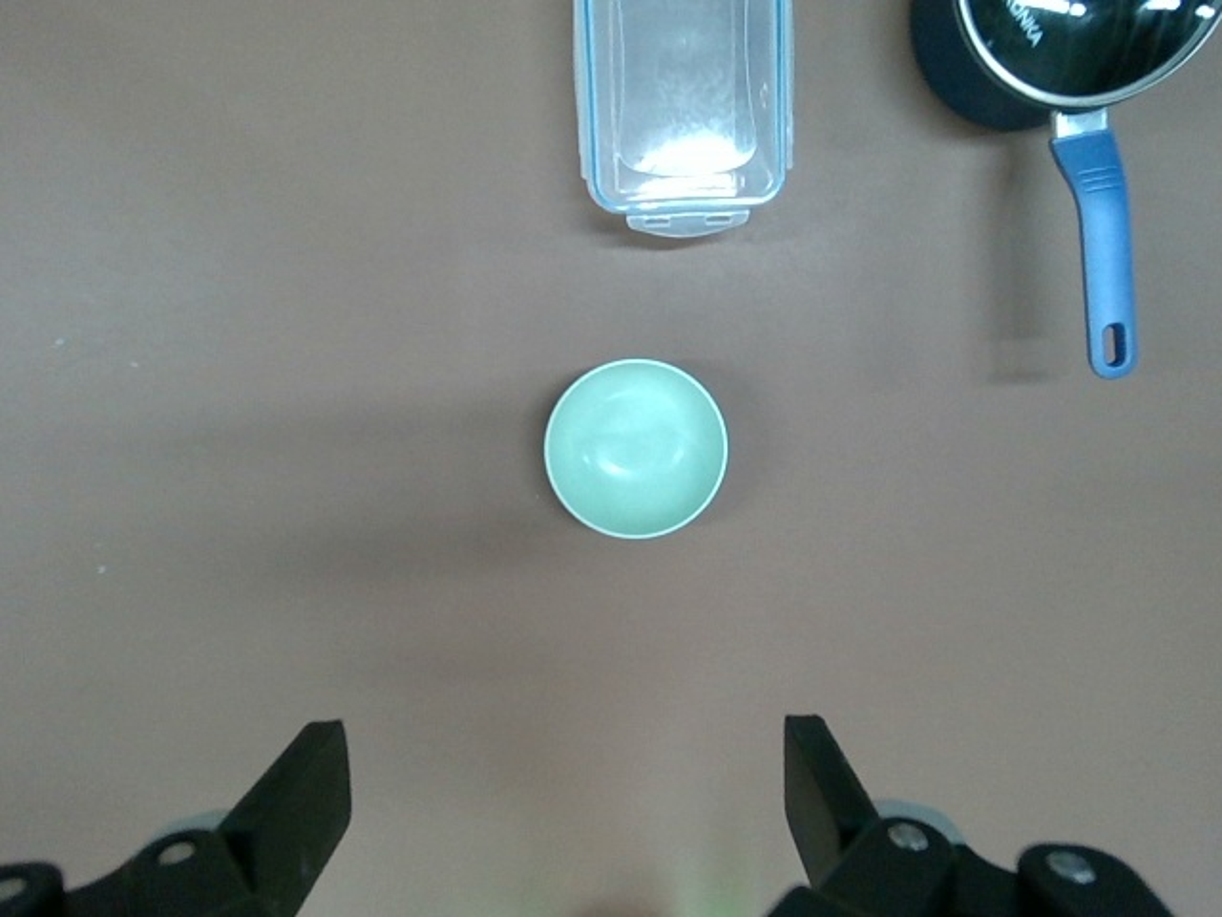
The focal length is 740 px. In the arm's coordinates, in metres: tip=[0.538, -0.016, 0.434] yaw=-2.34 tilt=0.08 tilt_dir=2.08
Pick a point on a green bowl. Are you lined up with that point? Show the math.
Green bowl: at (634, 444)
Spot straight below the gripper: (608, 436)
Error right in the picture ≈ 0.020 m
Error up in the picture ≈ -0.007 m
Picture right, in the arm's axes = (cos(yaw), sin(yaw)) = (cos(-2.34), sin(-2.34)) = (-0.696, -0.718)
Picture up, in the arm's axes = (-sin(yaw), cos(yaw)) = (0.718, -0.696)
Move = error right × picture right + error up × picture up = 0.020 × (-0.696, -0.718) + (-0.007) × (0.718, -0.696) = (-0.019, -0.009) m
Goal = tip + move = (0.538, -0.016) + (-0.019, -0.009) = (0.519, -0.025) m
Length of the move = √((-0.019)² + (-0.009)²) = 0.021 m
Lined up (within 0.02 m)? 0.021 ≥ 0.02, so no
